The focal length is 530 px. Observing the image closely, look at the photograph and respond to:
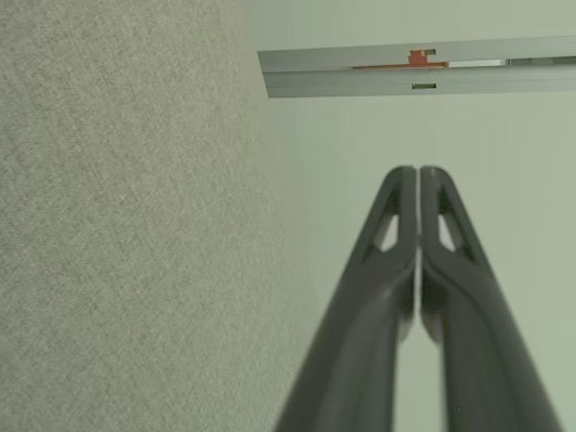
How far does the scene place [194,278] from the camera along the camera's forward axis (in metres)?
0.321

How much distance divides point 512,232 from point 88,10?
0.762 metres

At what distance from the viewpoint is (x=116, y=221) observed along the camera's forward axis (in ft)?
0.828

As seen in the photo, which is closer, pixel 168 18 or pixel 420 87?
pixel 168 18

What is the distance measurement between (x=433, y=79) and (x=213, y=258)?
0.499 meters

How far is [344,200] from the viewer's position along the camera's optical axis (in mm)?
884

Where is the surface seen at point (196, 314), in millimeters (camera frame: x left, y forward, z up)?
(49, 324, -55)

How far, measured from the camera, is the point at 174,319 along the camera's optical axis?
0.302 metres

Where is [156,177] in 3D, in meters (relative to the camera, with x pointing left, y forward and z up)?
(0.063, 0.282, 0.021)

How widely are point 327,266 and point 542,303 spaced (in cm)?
39.6

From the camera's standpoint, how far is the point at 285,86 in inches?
30.81

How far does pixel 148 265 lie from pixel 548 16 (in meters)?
0.599

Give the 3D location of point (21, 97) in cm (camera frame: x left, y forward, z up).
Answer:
(9.1, 20.1, 4.2)

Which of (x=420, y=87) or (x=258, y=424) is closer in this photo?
(x=258, y=424)

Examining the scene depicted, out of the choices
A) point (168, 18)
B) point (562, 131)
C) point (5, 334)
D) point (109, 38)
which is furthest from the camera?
point (562, 131)

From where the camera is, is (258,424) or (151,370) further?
(258,424)

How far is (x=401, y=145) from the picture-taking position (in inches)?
31.21

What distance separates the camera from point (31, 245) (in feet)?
0.690

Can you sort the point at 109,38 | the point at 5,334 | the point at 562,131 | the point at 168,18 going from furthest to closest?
the point at 562,131
the point at 168,18
the point at 109,38
the point at 5,334

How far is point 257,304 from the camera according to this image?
0.412 meters

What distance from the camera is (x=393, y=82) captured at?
736 millimetres

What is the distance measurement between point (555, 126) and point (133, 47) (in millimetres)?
639
